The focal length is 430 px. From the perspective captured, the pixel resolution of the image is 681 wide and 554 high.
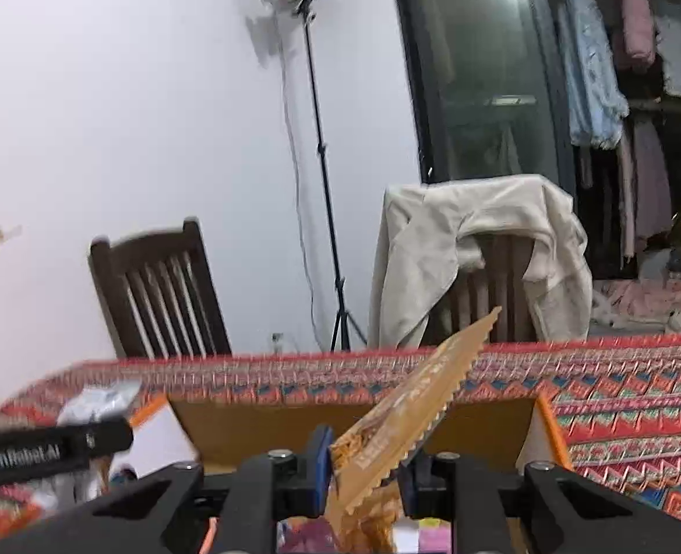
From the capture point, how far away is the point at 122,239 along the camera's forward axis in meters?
0.913

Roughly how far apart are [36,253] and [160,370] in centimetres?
35.6

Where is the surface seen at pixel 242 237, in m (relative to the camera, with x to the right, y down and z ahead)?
(-0.327, -0.138, 1.427)

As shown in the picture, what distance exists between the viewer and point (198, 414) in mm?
361

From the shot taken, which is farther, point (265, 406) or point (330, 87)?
point (330, 87)

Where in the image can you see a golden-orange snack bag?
[409, 426]

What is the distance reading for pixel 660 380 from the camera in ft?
1.235

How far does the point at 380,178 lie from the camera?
178.1cm

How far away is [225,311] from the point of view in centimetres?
130.4

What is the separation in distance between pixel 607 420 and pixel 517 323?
75.8 centimetres

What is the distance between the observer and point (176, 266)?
107.7cm

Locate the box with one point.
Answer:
[304,426]

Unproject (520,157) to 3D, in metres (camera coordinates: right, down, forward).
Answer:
(0.808, -0.569, 1.813)

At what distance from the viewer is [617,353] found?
46.6 cm

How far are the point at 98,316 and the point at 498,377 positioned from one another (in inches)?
31.01

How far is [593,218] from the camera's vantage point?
2.706m

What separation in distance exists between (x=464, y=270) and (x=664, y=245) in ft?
9.660

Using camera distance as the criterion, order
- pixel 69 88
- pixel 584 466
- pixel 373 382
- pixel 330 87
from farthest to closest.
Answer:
1. pixel 330 87
2. pixel 69 88
3. pixel 373 382
4. pixel 584 466

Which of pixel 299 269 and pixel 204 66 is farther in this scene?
pixel 299 269
